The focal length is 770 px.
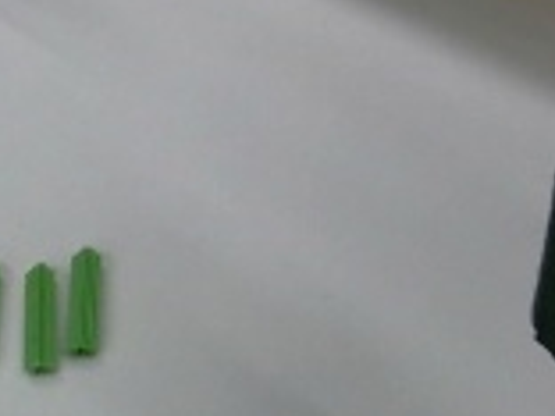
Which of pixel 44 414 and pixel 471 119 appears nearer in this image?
pixel 44 414

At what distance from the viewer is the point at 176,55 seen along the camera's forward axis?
213 millimetres

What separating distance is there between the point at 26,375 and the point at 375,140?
10.2cm

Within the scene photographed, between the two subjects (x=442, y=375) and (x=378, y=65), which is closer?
(x=442, y=375)

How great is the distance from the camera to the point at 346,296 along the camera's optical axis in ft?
0.58

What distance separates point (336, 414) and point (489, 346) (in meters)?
0.04

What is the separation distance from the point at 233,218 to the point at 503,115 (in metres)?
0.08

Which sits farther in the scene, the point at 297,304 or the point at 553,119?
the point at 553,119

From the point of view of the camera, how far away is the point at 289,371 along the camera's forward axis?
167 mm

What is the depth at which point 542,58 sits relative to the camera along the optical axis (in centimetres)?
21.8

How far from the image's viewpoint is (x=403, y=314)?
0.17 metres

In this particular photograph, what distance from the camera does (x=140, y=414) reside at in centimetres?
16.0

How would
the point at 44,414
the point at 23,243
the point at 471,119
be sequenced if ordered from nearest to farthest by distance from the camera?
the point at 44,414 < the point at 23,243 < the point at 471,119

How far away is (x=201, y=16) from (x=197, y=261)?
0.08 metres

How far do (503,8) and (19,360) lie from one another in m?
0.16

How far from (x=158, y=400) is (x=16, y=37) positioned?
11.6 cm

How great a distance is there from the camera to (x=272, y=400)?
0.16 m

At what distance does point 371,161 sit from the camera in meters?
0.20

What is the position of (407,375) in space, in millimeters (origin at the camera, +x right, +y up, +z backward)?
(26, -34, -168)

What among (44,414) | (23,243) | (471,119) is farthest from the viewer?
(471,119)

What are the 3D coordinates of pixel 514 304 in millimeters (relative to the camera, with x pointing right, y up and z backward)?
(50, -20, -178)

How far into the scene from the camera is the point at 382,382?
0.548ft

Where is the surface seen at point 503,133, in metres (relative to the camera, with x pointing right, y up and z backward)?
(0.056, 0.019, -0.204)
